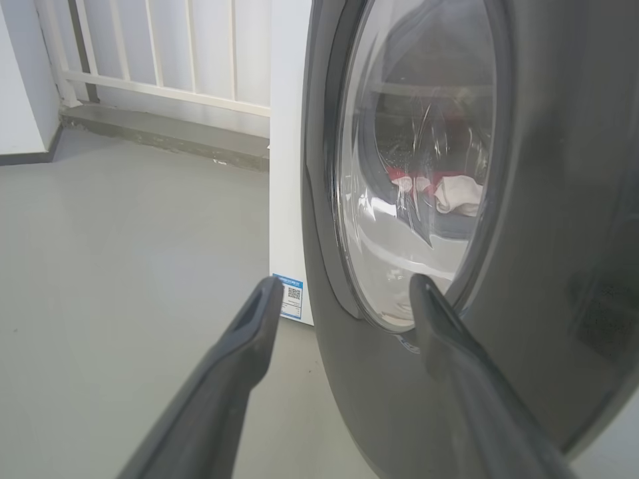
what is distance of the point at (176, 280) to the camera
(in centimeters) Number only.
82.8
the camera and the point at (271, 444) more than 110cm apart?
No
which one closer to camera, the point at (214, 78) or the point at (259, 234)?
point at (259, 234)
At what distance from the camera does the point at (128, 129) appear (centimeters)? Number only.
151.3
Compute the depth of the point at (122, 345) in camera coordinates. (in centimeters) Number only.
65.0
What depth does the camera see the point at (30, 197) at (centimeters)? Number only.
109.8
